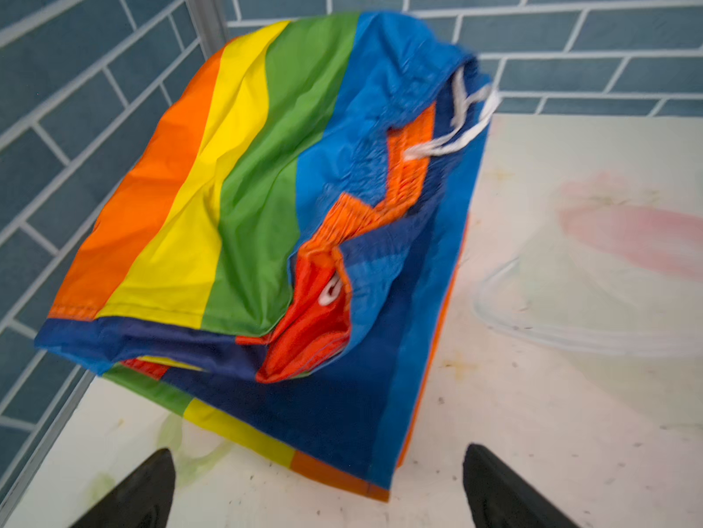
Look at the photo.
the rainbow-striped shorts seen at (272, 219) range from camera (centimetres): 19
depth to point (494, 497) (centimetres): 8
deeper of point (354, 99) and point (216, 382): point (354, 99)
point (501, 439) camera range (centimetres): 20
measured distance the rainbow-striped shorts seen at (272, 219) to point (354, 99) (centimetres): 9
range to point (445, 479) (centimetres): 18
